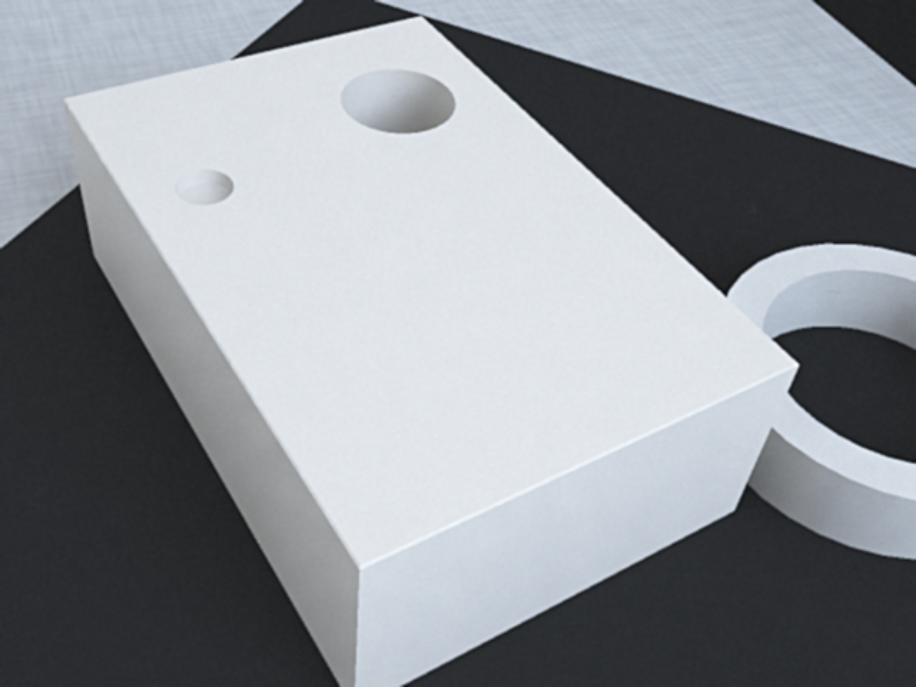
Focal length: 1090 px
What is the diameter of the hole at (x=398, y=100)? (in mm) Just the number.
33
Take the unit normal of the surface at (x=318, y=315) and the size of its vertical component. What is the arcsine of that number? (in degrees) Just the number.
90
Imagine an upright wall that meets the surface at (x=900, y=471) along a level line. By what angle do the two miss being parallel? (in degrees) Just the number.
90
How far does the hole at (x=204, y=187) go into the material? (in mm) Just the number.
5
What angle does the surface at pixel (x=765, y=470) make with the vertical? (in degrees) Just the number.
0
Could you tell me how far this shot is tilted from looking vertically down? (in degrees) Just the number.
45
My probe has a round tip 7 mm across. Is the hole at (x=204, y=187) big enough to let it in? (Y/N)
Y.
